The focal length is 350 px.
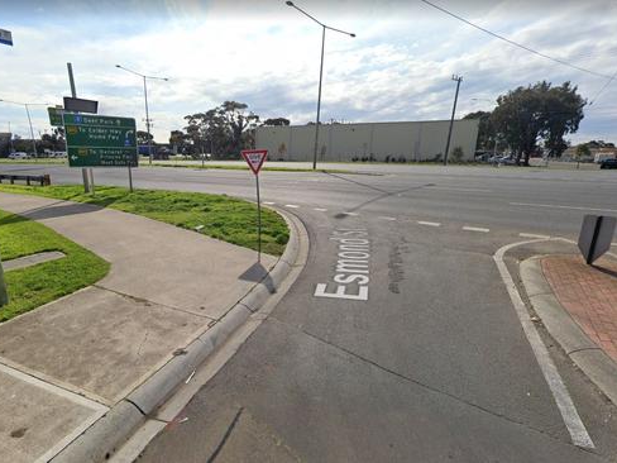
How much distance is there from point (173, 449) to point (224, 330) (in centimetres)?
148

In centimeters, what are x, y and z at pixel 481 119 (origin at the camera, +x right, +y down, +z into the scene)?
(3112, -2045, 6829)

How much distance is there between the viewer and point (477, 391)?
3.05 metres

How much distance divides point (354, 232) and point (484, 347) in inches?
187

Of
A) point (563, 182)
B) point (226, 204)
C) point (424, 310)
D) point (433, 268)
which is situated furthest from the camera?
point (563, 182)

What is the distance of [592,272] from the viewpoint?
225 inches

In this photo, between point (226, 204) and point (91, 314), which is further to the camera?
point (226, 204)

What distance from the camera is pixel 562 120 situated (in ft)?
190

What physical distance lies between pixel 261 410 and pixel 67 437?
4.29 ft

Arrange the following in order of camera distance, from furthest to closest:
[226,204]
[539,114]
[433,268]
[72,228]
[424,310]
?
[539,114] → [226,204] → [72,228] → [433,268] → [424,310]

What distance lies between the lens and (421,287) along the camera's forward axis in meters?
5.13

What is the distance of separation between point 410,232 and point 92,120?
12.0m

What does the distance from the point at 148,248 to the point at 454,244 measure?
589 centimetres

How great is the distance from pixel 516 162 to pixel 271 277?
66259mm

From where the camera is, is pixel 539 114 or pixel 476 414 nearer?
pixel 476 414

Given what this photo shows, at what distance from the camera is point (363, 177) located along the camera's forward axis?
2262 cm

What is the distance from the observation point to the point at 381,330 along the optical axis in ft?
12.9

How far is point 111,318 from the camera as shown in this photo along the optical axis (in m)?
3.68

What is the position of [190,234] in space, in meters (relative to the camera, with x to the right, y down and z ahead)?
(-2.53, 0.07, 7.29)

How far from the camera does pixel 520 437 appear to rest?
2.60 m

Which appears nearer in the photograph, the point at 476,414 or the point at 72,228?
the point at 476,414

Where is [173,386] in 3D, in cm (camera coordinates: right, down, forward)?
(-113, 130, 286)

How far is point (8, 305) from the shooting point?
372cm
